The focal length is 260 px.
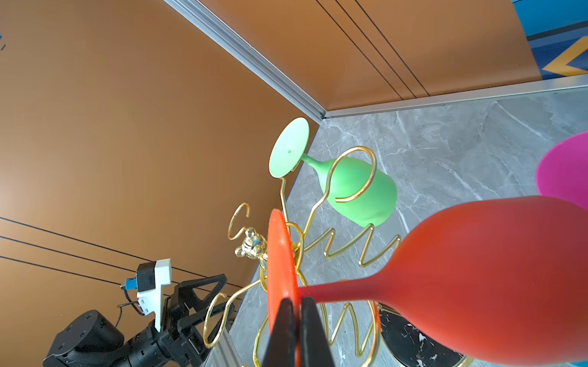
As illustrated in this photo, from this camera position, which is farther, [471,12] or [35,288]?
[35,288]

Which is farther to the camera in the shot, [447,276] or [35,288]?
[35,288]

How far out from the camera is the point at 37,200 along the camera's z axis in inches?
23.50

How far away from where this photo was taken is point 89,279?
2.202 ft

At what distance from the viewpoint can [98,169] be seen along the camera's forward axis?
644mm

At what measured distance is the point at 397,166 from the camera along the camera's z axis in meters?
0.56

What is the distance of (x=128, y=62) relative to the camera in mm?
640

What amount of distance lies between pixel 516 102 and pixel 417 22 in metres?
0.21

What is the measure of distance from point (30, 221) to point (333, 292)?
30.45 inches

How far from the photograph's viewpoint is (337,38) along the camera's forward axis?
563 millimetres

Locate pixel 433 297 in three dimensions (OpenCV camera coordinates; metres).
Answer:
(0.063, 0.048, 0.120)

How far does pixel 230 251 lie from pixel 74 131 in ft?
1.67

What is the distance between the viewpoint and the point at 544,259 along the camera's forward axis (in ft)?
0.37

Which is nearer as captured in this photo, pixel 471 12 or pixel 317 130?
pixel 471 12

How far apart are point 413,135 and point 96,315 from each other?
0.63 meters

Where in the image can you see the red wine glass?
[515, 287]

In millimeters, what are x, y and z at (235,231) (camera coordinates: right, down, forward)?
(-189, 140, 846)

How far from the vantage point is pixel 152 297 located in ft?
1.33
